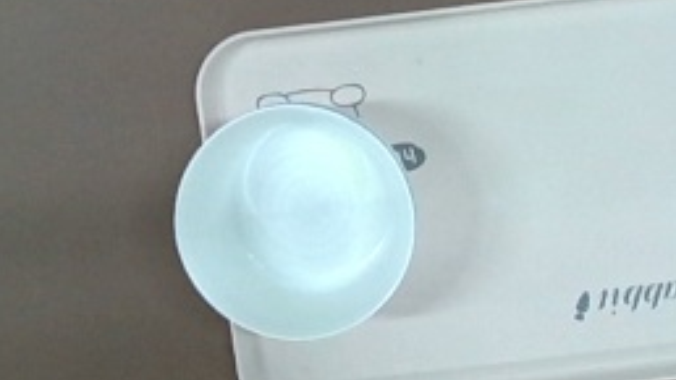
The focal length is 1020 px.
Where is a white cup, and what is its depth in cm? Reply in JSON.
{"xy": [294, 203], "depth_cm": 54.0}
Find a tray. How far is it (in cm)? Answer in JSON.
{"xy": [585, 145], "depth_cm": 55.5}
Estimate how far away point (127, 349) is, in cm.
56.4
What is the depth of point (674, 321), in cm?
56.6
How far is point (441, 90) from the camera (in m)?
0.550
